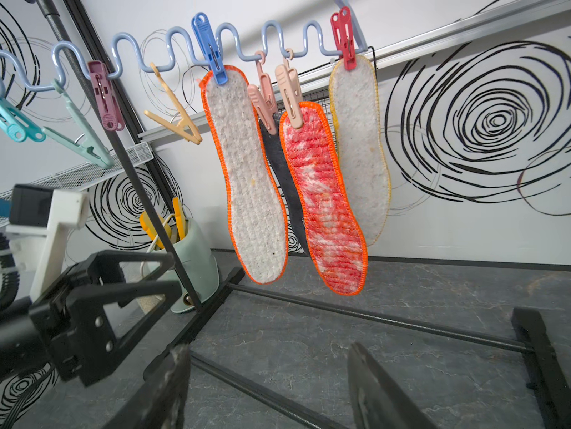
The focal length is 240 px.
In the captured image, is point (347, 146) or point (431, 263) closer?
point (347, 146)

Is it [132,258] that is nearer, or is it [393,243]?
[132,258]

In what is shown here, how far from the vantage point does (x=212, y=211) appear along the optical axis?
2.712 ft

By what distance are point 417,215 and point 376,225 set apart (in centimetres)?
26.6

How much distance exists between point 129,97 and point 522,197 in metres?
1.021

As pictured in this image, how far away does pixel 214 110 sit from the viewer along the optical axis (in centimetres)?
25.1

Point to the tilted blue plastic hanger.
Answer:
(161,68)

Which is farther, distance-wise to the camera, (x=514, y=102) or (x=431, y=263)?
(x=431, y=263)

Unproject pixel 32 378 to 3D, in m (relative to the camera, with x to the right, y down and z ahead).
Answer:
(-0.609, 0.366, 0.536)

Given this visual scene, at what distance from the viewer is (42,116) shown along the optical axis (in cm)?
56.8

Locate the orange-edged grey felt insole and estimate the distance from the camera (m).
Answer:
(249, 178), 0.275 m

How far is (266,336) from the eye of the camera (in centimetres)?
48.1

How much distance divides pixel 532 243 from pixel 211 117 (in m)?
0.611

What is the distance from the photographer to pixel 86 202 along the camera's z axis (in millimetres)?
207

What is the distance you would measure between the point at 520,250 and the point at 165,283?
63.1cm

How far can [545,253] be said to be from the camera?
18.89 inches

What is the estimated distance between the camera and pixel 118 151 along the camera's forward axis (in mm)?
395

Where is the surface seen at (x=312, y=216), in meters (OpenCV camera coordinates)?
(0.032, 0.002, 0.300)

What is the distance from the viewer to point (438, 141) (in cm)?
48.3
